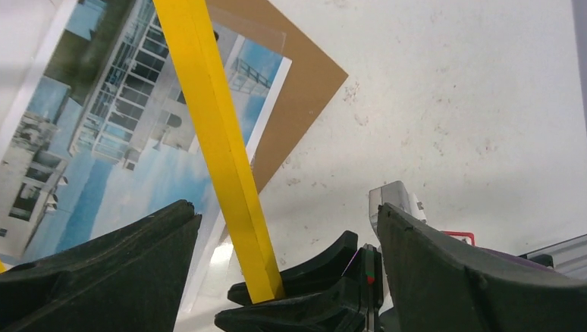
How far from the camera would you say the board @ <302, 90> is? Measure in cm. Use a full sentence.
The board @ <302, 90> sits 50.5 centimetres from the camera.
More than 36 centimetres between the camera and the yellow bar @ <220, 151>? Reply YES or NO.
NO
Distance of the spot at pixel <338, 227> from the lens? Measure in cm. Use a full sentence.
The depth of the spot at pixel <338, 227> is 52.5 centimetres.
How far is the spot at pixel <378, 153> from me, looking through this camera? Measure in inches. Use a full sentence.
The camera sees the spot at pixel <378, 153> at a depth of 21.4 inches.
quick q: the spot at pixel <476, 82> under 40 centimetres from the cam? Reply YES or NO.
NO
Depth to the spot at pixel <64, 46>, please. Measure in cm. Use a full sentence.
In this image, the depth of the spot at pixel <64, 46> is roughly 41.9 centimetres.
